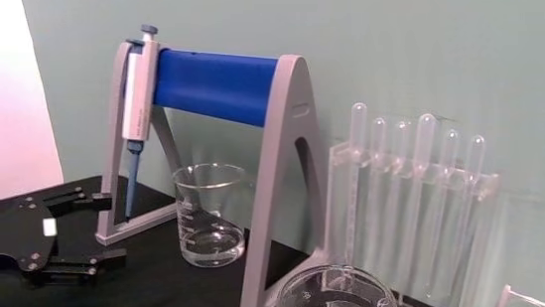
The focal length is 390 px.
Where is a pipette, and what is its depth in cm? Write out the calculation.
Pixel: (144, 52)
Edges: (123, 121), (149, 124)
Apparent size = √((149 − 123)² + (124 − 121)²) = 26 px
Actual size ≈ 3.0 cm
Depth = focal length × actual size / apparent size = 390 × 3.0 / 26 = 45.0 cm
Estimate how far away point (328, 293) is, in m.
0.16
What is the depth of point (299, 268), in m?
0.49
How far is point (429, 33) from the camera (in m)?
0.37
